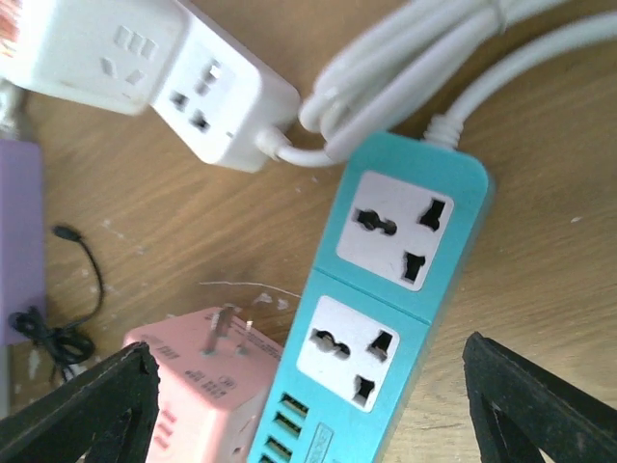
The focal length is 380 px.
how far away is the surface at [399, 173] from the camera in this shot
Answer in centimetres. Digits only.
12.9
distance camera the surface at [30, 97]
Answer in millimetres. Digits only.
307
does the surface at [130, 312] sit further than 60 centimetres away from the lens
No.
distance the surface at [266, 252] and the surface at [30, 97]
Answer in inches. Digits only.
10.4
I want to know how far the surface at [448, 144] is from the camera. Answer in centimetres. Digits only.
13.5
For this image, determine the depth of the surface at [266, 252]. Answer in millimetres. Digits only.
194
